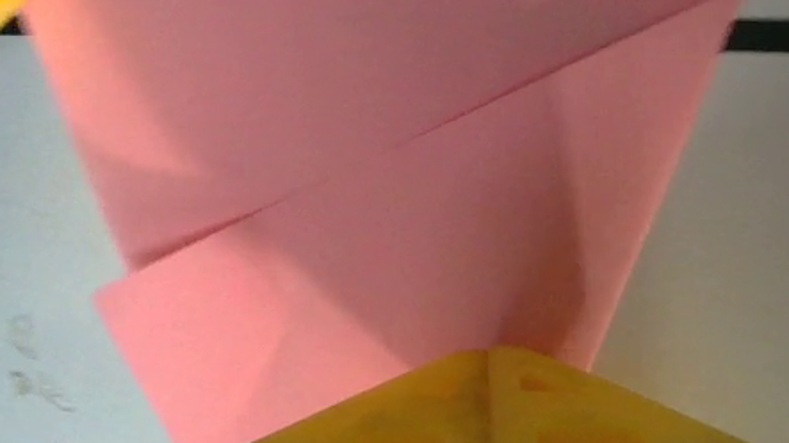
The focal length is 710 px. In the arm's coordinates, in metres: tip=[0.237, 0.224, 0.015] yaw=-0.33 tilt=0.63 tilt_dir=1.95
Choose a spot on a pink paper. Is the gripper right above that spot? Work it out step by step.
Pink paper: pixel (378, 41)
Going straight down, the gripper lands at: (502, 376)
Error right in the picture: about -0.017 m
Error up in the picture: about 0.047 m
Picture right, in the arm's axes = (cos(yaw), sin(yaw)) = (cos(-0.33), sin(-0.33)) = (0.946, -0.324)
Picture up, in the arm's axes = (-sin(yaw), cos(yaw)) = (0.324, 0.946)
Move = error right * picture right + error up * picture up = -0.017 * (0.946, -0.324) + 0.047 * (0.324, 0.946) = (-0.001, 0.050) m
Target = tip + move = (0.237, 0.224) + (-0.001, 0.050) = (0.236, 0.274) m
Distance to move = sqrt((-0.001)^2 + 0.050^2) = 0.050 m
Lined up (within 0.02 m)? 0.050 >= 0.02, so no
